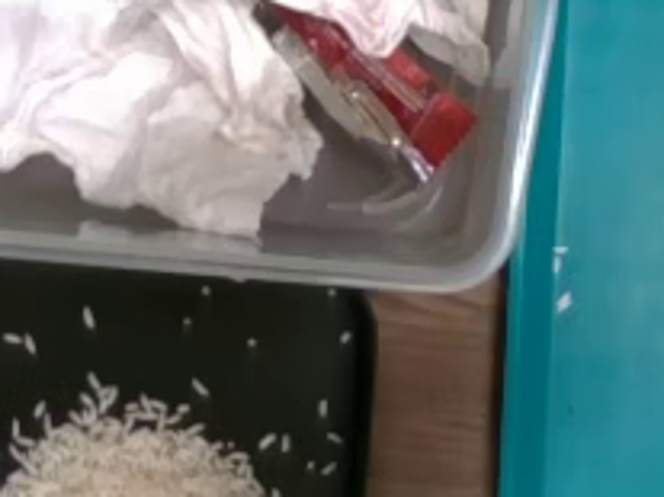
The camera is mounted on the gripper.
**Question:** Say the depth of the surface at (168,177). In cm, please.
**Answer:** I'd say 35.3 cm.

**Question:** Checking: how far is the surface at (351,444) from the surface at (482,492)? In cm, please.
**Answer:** roughly 5.1 cm

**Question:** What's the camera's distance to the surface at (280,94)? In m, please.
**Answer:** I'd estimate 0.341 m.

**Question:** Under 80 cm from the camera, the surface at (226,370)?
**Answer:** Yes.

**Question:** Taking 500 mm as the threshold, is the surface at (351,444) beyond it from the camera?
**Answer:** No.

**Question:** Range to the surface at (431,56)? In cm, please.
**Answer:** I'd estimate 34.6 cm.

